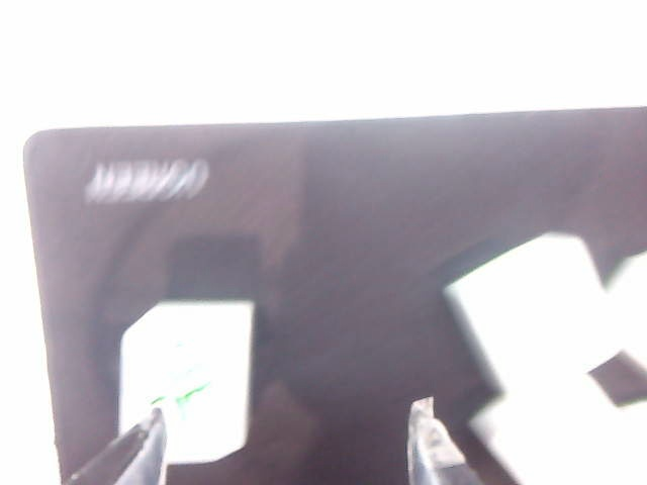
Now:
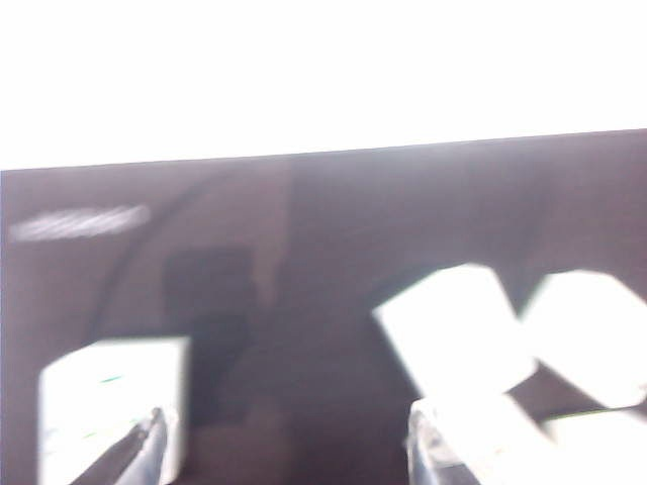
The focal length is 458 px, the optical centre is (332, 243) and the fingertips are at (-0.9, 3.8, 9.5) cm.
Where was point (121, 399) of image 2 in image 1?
[197, 364]
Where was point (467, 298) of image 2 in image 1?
[558, 272]
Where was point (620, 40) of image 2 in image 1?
out of view
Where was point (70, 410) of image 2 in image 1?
[150, 372]
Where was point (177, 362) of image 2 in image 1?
[250, 327]
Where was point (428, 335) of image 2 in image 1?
[512, 313]
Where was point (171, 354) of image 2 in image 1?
[244, 317]
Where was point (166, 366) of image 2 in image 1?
[239, 331]
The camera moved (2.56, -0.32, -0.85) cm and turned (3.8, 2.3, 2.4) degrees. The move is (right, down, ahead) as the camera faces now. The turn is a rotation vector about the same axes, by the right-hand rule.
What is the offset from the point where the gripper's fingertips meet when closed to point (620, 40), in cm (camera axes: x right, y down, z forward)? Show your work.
Same point in image 1: out of view, so can't triangulate
Estimated depth ≈ 19.1 cm
Right of the camera = (x − centre x) × depth / focal length = (620 − 332) × 19.1 / 458 = 12.0 cm
Down from the camera = (y − centre y) × depth / focal length = (40 − 243) × 19.1 / 458 = -8.5 cm
From the fingertips = (right, down, depth) − fingertips = (12.0, -8.5, 19.1) − (-0.9, 3.8, 9.5) = (12.9, -12.3, 9.6) cm
Between the fingers? no
